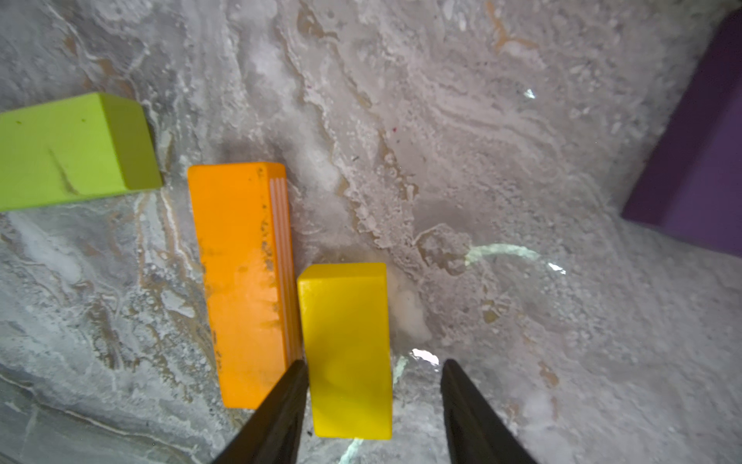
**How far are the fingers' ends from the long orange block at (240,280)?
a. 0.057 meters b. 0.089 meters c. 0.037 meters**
a

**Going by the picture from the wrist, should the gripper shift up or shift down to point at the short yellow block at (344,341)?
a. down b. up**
b

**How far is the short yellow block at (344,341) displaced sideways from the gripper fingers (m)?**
Left by 0.010 meters

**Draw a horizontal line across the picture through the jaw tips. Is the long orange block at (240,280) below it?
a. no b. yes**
a

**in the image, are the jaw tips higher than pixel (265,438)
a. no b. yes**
b

